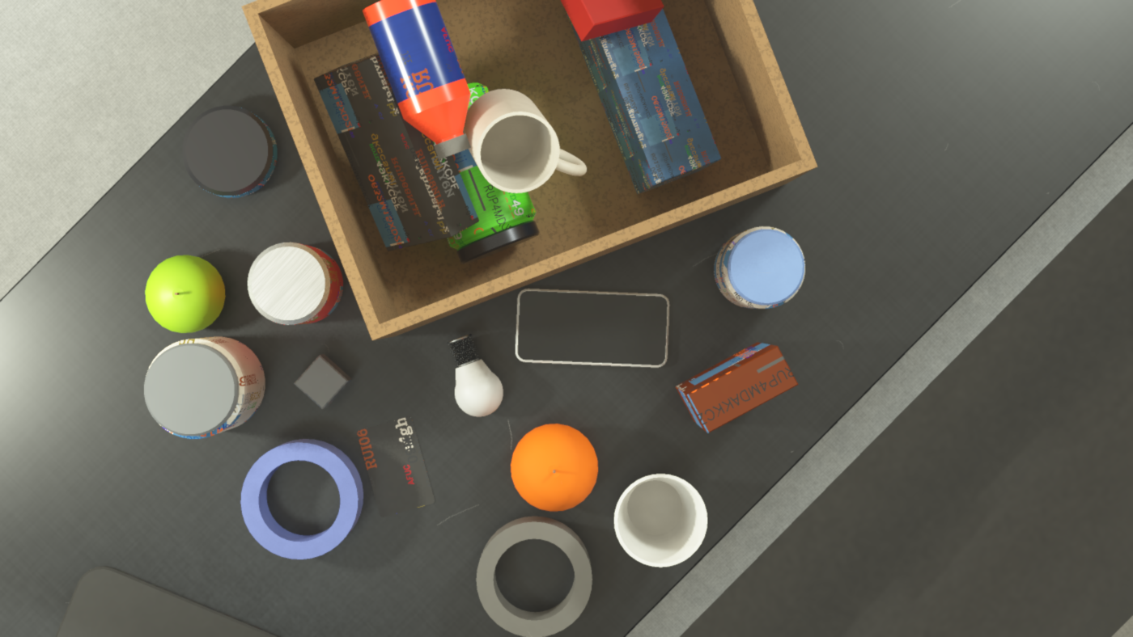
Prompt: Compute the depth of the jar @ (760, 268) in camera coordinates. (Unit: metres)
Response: 1.68

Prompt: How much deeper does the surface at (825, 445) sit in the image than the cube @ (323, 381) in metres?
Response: 0.86

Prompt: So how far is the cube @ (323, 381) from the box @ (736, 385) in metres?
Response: 0.40

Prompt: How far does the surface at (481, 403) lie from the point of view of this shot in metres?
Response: 1.77

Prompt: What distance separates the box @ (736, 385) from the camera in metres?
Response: 1.64

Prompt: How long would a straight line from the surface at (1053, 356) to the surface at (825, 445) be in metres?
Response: 0.53

